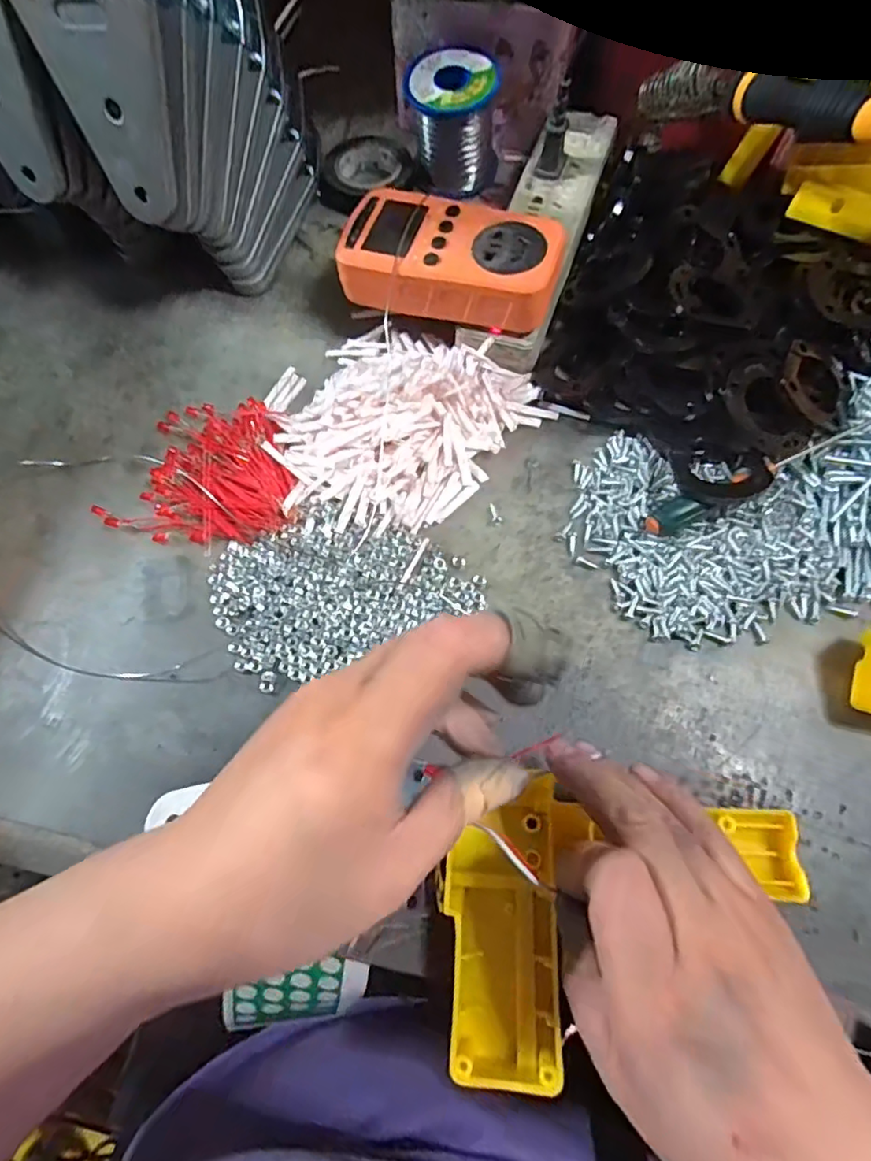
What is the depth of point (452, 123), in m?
0.387
